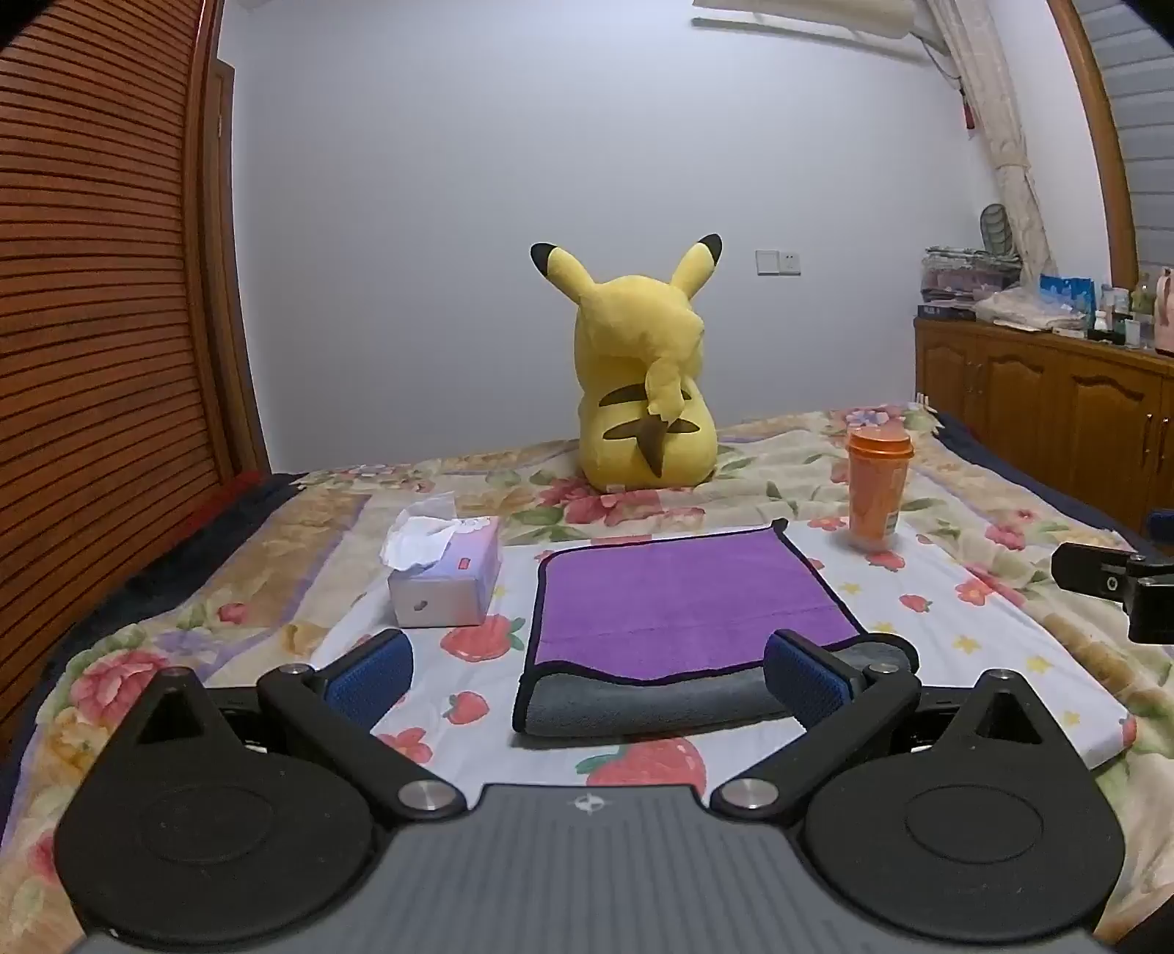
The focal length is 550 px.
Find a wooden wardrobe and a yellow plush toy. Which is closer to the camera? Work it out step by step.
Wooden wardrobe: pixel (144, 432), depth ≈ 63.0 cm
Yellow plush toy: pixel (646, 425), depth ≈ 83.0 cm
Compare the depths: 63.0 < 83.0
Closer: wooden wardrobe
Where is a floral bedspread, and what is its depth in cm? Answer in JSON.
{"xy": [271, 604], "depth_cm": 57.4}
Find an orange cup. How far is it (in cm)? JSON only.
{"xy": [878, 452], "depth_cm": 53.9}
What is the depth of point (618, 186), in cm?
162.3
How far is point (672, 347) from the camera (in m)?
0.805
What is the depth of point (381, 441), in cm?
187.8
